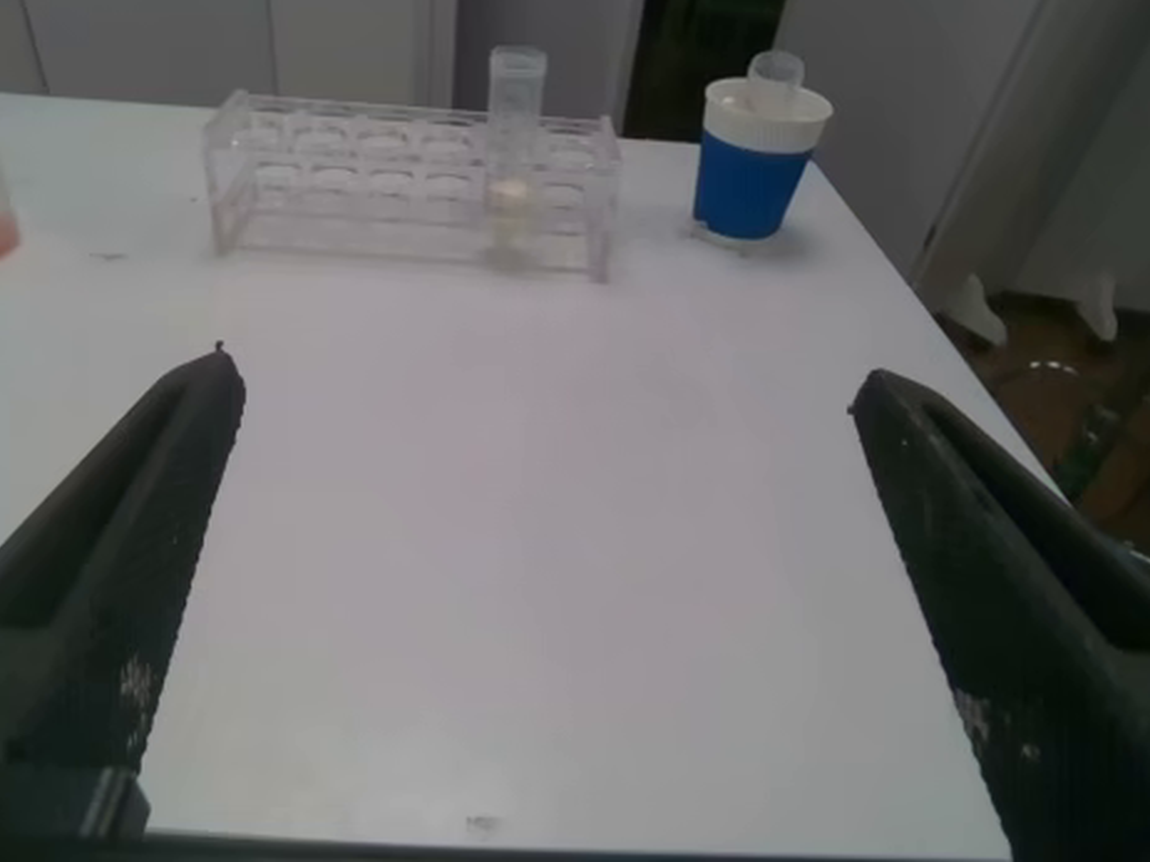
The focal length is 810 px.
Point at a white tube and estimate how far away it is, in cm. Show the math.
Pixel: (517, 137)
Edge pixels: (510, 269), (518, 48)
Size in the image = √((518 − 510)² + (269 − 48)²) = 221 px
True size ≈ 12.4 cm
Depth = focal length × true size ÷ size in the image = 810 × 12.4 ÷ 221 = 45.4 cm
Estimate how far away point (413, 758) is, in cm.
25.7
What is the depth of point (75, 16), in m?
1.30
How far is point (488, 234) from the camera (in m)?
0.49
